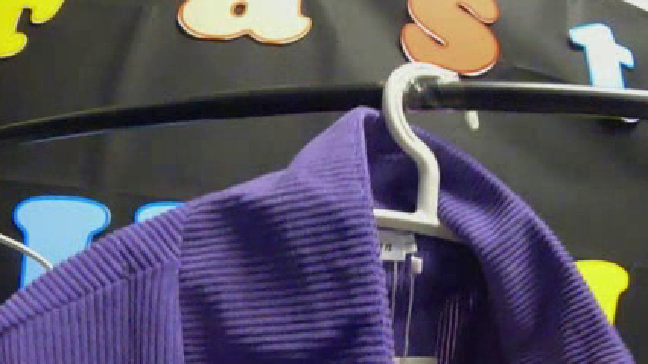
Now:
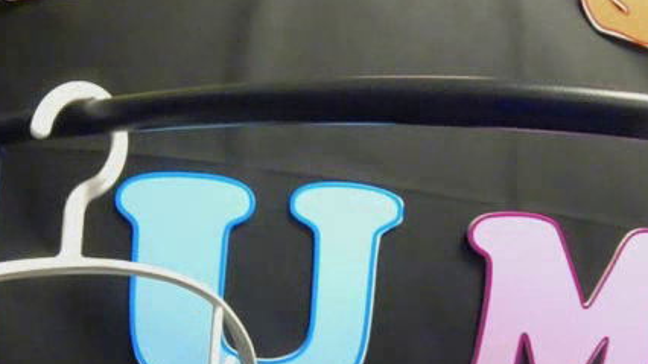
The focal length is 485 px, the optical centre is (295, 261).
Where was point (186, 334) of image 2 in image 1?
hidden
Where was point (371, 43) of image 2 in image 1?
[204, 93]
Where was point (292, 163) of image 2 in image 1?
[138, 187]
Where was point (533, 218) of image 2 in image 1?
hidden
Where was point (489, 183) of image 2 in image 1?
hidden
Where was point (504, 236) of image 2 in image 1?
hidden
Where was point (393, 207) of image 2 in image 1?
hidden
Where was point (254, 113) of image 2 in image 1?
[10, 137]
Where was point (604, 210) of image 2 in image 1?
hidden
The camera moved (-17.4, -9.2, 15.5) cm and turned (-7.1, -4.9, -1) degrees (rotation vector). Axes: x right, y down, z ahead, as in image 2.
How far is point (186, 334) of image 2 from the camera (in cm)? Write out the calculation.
In image 1: hidden, so can't triangulate
Estimated depth ≈ 53.5 cm
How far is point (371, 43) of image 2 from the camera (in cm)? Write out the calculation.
In image 1: (204, 93)
Lens distortion: too large to triangulate
Estimated depth ≈ 54.7 cm
